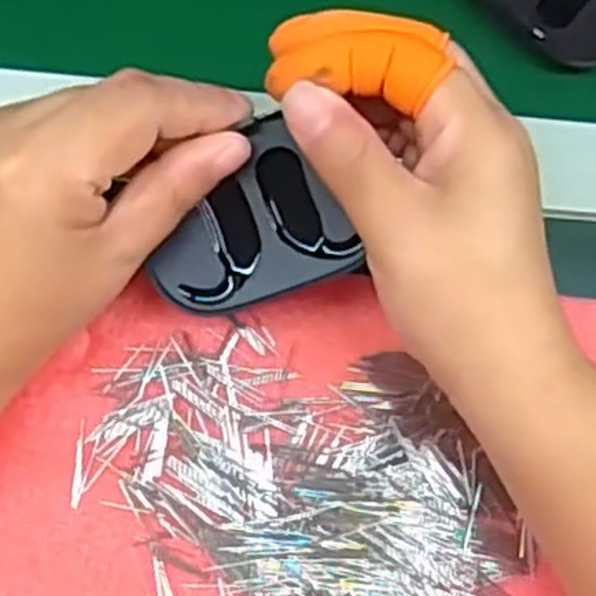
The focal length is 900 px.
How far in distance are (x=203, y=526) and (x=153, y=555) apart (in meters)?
0.022

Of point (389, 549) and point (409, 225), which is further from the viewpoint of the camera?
point (389, 549)

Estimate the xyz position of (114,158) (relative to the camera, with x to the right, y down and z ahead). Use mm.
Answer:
(-55, -41, 278)

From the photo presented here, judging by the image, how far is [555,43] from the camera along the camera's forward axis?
0.399m

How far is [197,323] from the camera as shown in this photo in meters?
0.356

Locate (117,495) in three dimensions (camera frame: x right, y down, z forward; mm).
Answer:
(-69, 75, 338)

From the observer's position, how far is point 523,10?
40.1cm

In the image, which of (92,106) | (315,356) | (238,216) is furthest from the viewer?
(315,356)

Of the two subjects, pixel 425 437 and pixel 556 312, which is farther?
pixel 425 437

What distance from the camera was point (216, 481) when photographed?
34.1 centimetres

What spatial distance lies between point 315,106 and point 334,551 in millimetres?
165

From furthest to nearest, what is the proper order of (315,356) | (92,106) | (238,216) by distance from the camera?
(315,356), (238,216), (92,106)

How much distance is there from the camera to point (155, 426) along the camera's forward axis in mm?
344

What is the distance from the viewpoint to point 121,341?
0.352 metres

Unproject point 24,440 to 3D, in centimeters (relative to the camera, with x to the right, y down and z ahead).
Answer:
(-10.5, 5.4, 34.1)

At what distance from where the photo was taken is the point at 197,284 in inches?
12.79

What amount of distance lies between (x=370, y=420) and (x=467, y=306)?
89 millimetres

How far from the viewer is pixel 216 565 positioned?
334 millimetres

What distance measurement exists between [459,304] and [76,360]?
0.155m

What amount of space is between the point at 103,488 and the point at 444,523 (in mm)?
133

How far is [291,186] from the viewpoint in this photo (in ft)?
1.043

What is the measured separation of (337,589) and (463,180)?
0.162 meters
